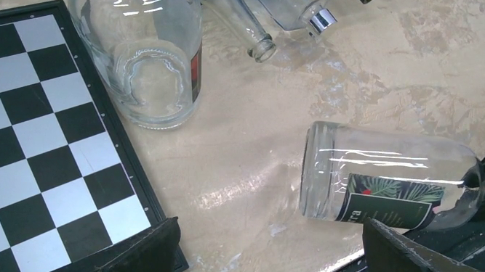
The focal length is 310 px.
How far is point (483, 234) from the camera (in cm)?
41.3
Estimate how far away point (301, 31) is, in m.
0.428
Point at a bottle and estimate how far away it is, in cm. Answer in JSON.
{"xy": [393, 178], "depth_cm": 25.5}
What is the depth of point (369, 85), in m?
0.435
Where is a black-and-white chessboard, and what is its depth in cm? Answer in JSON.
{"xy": [61, 203], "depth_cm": 28.2}
